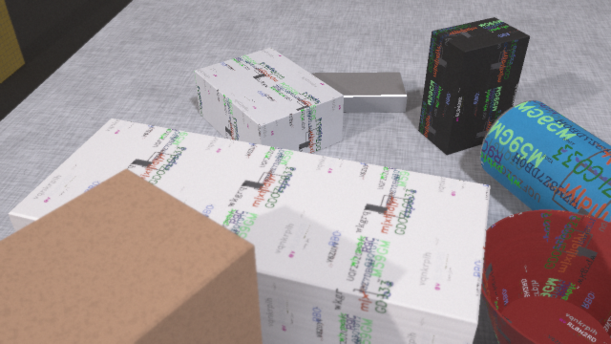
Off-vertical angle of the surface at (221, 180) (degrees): 90
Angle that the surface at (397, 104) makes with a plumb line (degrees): 0
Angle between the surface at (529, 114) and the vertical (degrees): 76
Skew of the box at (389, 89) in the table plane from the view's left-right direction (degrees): 0
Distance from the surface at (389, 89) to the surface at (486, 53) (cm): 11.6
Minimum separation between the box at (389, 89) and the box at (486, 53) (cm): 3.2
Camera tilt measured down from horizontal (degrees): 37
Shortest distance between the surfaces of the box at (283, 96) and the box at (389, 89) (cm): 0.6
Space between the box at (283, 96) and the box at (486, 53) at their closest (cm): 7.0
